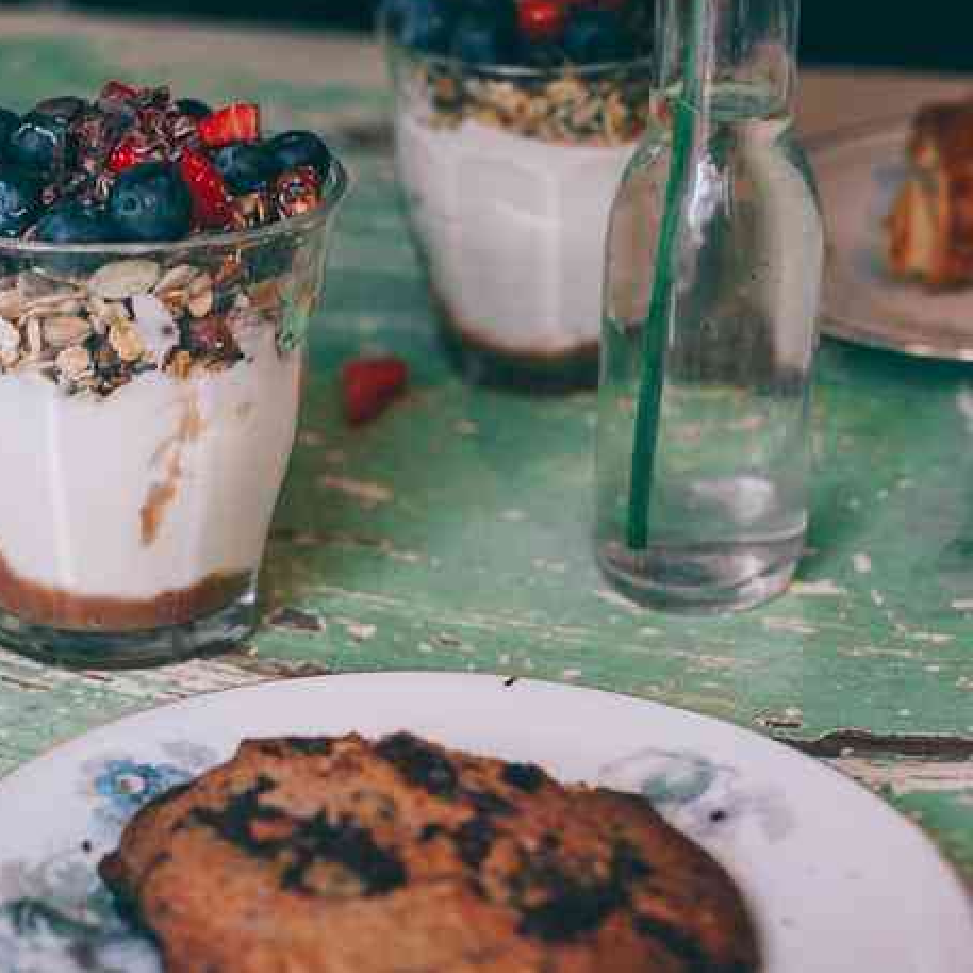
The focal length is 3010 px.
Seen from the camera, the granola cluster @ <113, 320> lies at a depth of 575 mm.
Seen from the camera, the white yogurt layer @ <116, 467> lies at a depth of 592 mm.
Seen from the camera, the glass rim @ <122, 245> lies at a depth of 565 mm.
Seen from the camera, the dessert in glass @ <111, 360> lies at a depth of 579 mm.
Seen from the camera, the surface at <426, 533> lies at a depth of 671 mm.
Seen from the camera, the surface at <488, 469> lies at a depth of 699 mm.
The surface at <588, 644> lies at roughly 619 mm from the camera.
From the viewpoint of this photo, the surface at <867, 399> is 721 mm away.
